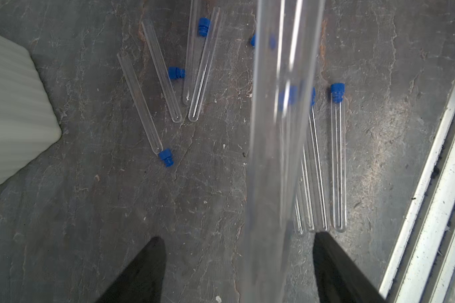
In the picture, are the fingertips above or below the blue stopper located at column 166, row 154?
The fingertips appear below the blue stopper located at column 166, row 154 in the picture.
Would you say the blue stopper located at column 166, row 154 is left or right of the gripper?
Going by the photo, left.
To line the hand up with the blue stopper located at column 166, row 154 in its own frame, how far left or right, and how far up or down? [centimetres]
Move the gripper 9.2 centimetres left and 7.5 centimetres down.
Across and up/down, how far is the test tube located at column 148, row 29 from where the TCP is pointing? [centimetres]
Slide 13.1 centimetres left and 5.8 centimetres up.
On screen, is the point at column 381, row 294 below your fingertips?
Yes.
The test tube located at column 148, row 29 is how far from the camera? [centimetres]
33.1 centimetres or so.
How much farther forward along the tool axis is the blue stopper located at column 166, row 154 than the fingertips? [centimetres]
Close to 18.1 centimetres.
